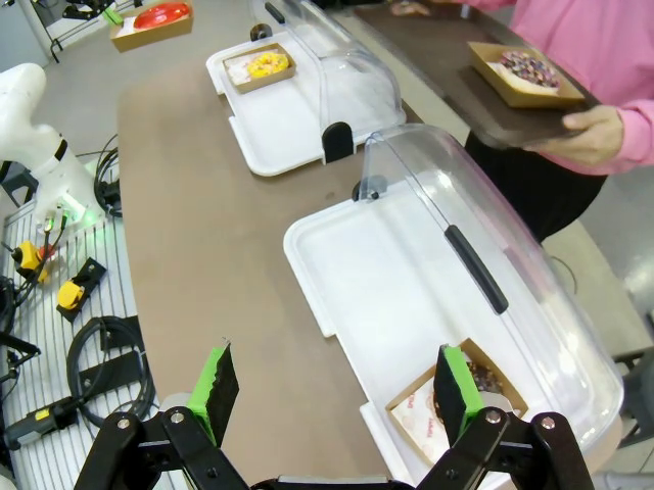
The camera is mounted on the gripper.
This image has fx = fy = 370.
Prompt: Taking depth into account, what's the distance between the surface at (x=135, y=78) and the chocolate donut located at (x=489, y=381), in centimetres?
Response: around 294.2 cm

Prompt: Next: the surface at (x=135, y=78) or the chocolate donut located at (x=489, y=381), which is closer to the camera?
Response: the chocolate donut located at (x=489, y=381)

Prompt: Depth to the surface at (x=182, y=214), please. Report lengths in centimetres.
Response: around 60.0 cm

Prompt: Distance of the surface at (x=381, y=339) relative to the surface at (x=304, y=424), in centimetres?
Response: around 15.1 cm

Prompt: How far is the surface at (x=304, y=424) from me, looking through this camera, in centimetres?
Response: around 43.7 cm

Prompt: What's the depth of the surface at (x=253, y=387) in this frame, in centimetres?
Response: around 46.2 cm

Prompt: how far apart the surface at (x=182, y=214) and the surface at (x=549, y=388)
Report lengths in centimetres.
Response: around 58.3 cm

